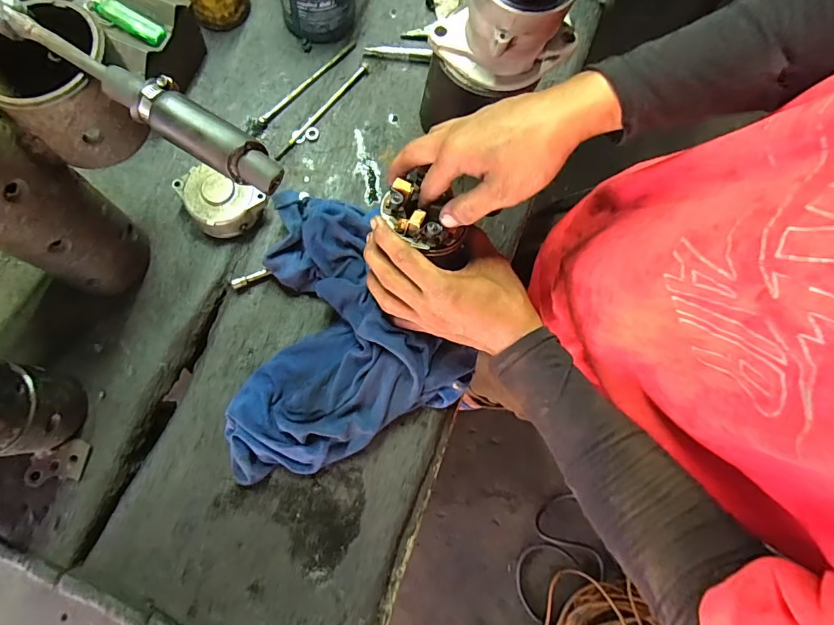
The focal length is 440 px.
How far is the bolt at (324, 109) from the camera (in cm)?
54.1
